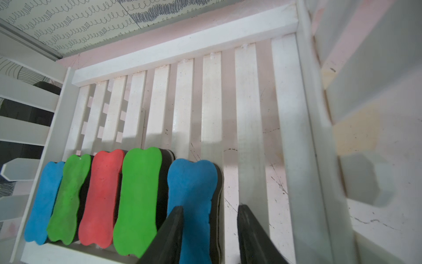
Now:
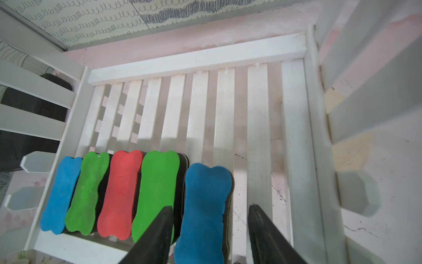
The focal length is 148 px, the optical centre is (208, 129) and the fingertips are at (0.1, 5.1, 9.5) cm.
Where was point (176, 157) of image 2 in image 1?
[158, 154]
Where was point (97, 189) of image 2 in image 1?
[78, 194]
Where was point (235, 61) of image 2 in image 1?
[220, 44]
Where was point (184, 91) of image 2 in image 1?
[168, 83]
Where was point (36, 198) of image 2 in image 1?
[21, 207]
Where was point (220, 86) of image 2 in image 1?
[206, 73]
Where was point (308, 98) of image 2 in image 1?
[302, 76]
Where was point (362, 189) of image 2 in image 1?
[371, 172]
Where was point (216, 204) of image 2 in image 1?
[201, 203]
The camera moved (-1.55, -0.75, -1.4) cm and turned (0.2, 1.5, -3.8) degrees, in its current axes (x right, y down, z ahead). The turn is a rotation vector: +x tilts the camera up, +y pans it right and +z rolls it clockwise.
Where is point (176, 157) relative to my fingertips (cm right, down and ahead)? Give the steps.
Match in image 1: (158, 154)
Lens distortion: small
With the camera's turn undone = (158, 154) rotated by (-0.2, -1.5, 3.8) degrees = (152, 151)
Parallax in x = 152 - 176 = -24 px
Pixels from centre = 152 - 208 = -56 px
Depth = (focal length · move right - pixels from centre · move ahead) / parallax = (148 · (-1.55) - (-56) · (-1.4)) / (-24) = (-229.4 - 78.4) / (-24) = -307.8 / (-24) = 12.8 cm
Right of the camera = (x - centre x) · depth / focal length = (176 - 208) · 12.8 / 148 = -2.8 cm
Down from the camera = (y - centre y) · depth / focal length = (157 - 129) · 12.8 / 148 = 2.4 cm
From the fingertips = (right, down, depth) - fingertips = (-2.8, 2.4, 12.8) - (0.1, 5.1, 9.5) = (-2.9, -2.7, 3.3) cm
Between the fingers? no
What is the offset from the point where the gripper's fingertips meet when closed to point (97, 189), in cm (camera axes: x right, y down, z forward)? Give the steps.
Match in image 1: (78, 194)
Lens distortion: small
With the camera's turn undone = (78, 194) rotated by (-0.2, -1.5, 3.8) degrees = (67, 187)
Parallax in x = 67 - 97 = -30 px
Pixels from centre = 67 - 208 = -141 px
Depth = (focal length · move right - pixels from centre · move ahead) / parallax = (148 · (-1.55) - (-141) · (-1.4)) / (-30) = (-229.4 - 197.4) / (-30) = -426.8 / (-30) = 14.2 cm
Right of the camera ≈ -10.7 cm
Down from the camera ≈ 5.4 cm
From the fingertips = (right, down, depth) - fingertips = (-10.7, 5.4, 14.2) - (0.1, 5.1, 9.5) = (-10.8, 0.3, 4.7) cm
Between the fingers? no
